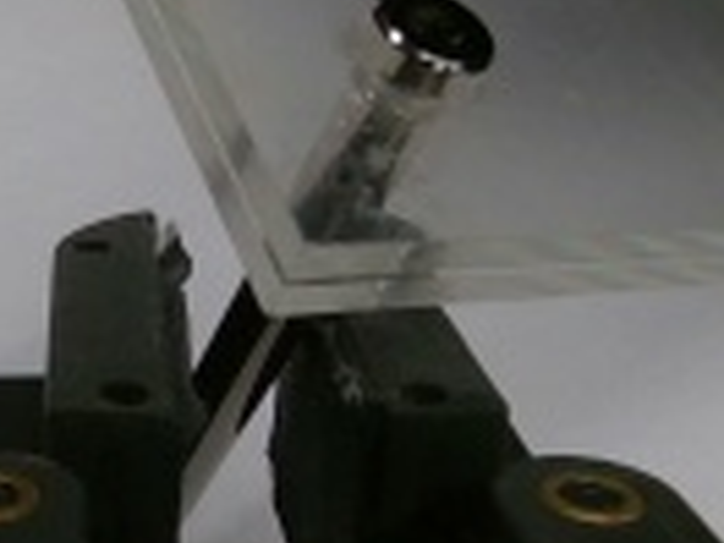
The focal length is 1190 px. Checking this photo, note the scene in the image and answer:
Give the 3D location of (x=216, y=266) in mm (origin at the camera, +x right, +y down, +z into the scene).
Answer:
(-18, -1, 148)

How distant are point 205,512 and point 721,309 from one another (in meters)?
0.078

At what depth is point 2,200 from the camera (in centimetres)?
14.7

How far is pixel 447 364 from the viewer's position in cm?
8.7

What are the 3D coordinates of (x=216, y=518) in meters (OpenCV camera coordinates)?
(-0.015, 0.026, 0.124)

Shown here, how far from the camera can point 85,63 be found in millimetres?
167

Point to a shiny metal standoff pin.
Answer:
[408, 68]

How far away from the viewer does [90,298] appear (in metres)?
0.090

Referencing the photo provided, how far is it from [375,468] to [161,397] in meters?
0.015

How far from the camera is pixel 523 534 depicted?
72 mm

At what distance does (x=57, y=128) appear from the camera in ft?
0.515

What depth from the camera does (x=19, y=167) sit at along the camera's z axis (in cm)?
15.1

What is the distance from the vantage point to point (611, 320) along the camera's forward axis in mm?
160
